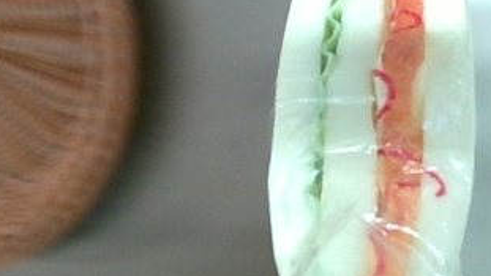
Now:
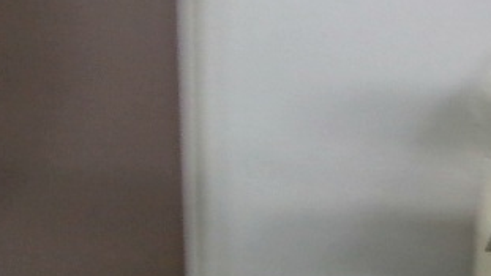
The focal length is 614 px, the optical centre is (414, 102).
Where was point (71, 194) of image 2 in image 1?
hidden
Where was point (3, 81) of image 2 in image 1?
[219, 100]
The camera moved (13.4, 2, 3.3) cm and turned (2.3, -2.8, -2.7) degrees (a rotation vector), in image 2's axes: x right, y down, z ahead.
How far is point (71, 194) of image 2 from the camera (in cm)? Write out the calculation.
In image 1: hidden, so can't triangulate
Depth ≈ 36.0 cm
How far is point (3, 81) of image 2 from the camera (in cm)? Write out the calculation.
In image 1: (219, 100)
Lens distortion: small
Without the rotation = (219, 100) rotated by (-2.3, 2.8, 2.7) degrees = (251, 116)
Disparity in x = 251 - 3 = 248 px
Pixels from centre = 251 - 414 = -163 px
Depth = (focal length × move right - pixels from centre × move ahead) / disparity = (614 × 13.4 - (-163) × 3.3) / 248 = (8227.6 - (-537.9)) / 248 = 8765.5 / 248 = 35.3 cm
